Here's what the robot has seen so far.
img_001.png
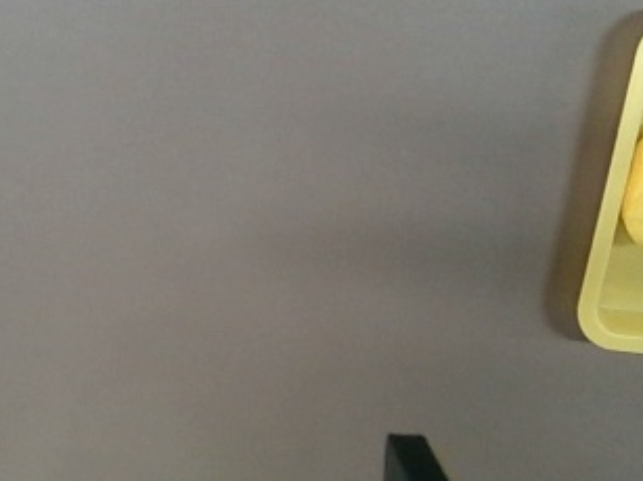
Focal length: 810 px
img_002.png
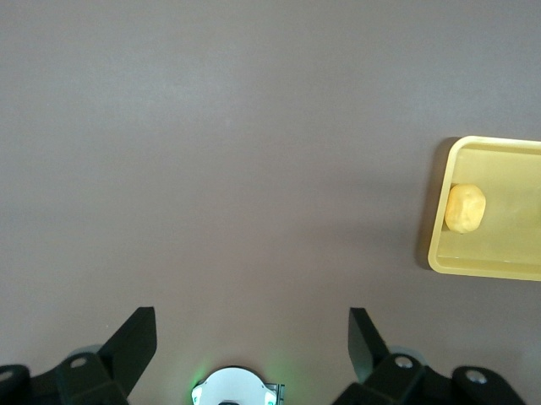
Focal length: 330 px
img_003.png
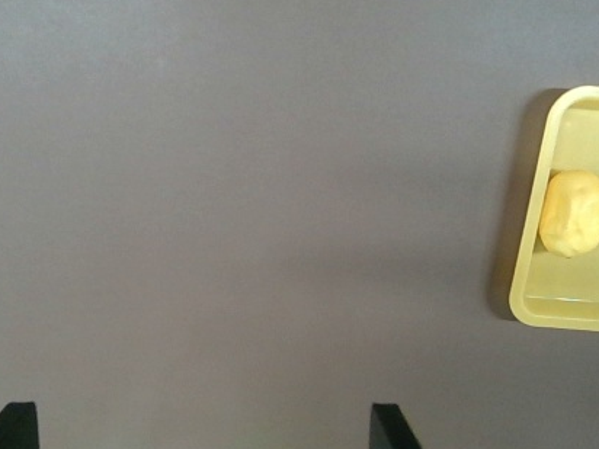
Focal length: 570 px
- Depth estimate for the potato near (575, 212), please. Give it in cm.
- Around 59.9 cm.
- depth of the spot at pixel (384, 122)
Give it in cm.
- I'd say 60.5 cm.
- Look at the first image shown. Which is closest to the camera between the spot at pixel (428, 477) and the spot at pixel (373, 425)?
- The spot at pixel (428, 477) is closest.
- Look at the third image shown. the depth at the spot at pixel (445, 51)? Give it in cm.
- Close to 59.2 cm.
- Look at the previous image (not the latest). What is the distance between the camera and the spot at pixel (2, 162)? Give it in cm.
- Maybe 62.2 cm.
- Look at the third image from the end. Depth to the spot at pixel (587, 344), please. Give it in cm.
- 68.5 cm from the camera.
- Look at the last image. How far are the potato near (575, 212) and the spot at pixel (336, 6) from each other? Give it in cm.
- The distance is about 31.9 cm.
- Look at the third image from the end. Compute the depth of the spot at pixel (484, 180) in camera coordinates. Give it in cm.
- Somewhere near 63.7 cm.
